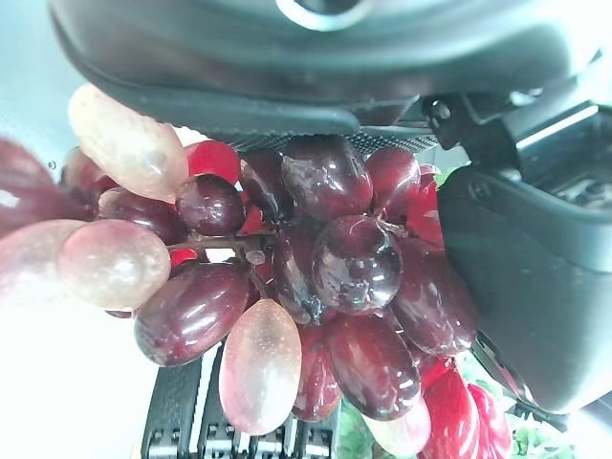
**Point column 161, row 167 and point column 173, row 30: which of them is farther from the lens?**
Point column 161, row 167.

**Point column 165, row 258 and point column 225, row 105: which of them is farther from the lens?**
Point column 165, row 258.

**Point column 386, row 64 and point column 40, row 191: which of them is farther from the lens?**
Point column 40, row 191.

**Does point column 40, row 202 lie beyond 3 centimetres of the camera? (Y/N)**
Y.

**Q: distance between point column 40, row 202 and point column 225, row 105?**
~5.9 centimetres.

